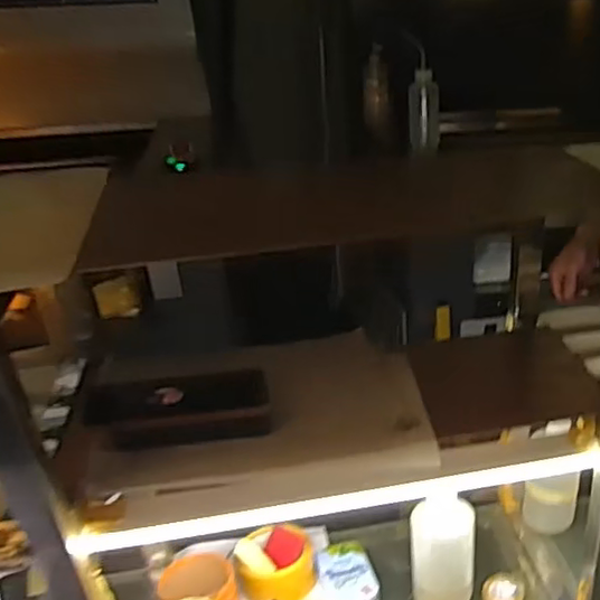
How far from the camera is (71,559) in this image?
58.5 centimetres

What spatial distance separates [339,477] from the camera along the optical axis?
2.119 feet

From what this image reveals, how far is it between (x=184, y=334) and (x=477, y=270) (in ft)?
2.708

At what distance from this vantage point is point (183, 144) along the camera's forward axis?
6.340 ft

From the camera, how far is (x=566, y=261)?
1370 millimetres

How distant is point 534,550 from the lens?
3.133ft

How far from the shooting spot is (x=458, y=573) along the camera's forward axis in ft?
2.548

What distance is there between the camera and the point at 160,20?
2338 mm

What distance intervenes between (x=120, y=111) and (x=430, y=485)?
6.837 ft

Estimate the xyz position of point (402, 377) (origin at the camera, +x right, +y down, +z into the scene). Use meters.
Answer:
(0.107, 0.083, 0.725)

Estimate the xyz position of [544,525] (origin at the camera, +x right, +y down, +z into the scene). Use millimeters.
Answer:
(350, 323, 931)

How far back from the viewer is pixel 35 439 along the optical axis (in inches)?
21.62

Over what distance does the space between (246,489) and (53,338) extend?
0.302m

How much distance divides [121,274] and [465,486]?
4.091ft

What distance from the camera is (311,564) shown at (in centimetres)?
90.6

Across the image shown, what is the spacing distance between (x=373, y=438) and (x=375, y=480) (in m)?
0.040

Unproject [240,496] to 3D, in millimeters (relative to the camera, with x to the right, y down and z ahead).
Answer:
(-55, 185, 650)
